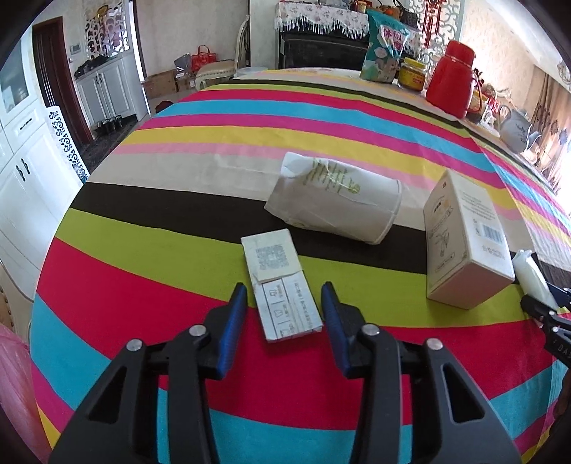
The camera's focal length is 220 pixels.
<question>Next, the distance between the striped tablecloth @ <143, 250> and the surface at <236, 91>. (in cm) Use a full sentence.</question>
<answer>The striped tablecloth @ <143, 250> and the surface at <236, 91> are 35.9 cm apart.</answer>
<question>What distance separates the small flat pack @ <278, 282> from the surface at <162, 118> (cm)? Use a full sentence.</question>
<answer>The estimated distance from the surface at <162, 118> to the small flat pack @ <278, 282> is 35.0 cm.</answer>
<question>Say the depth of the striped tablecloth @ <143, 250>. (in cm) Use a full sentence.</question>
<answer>From the lens, the striped tablecloth @ <143, 250> is about 14.6 cm away.</answer>
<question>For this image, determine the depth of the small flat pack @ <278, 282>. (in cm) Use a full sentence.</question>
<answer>The small flat pack @ <278, 282> lies at roughly 11.9 cm from the camera.</answer>
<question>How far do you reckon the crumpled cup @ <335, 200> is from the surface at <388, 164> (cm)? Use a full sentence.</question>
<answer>The direct distance between the crumpled cup @ <335, 200> and the surface at <388, 164> works out to 13.3 cm.</answer>
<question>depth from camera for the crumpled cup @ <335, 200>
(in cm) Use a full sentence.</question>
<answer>The crumpled cup @ <335, 200> sits 13.7 cm from the camera.</answer>
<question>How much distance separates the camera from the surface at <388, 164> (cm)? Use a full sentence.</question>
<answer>Measured from the camera, the surface at <388, 164> is 22.0 cm away.</answer>
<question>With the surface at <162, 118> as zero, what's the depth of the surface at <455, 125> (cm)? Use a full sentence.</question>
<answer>The difference in camera distance, the surface at <455, 125> minus the surface at <162, 118>, is 6.2 cm.</answer>
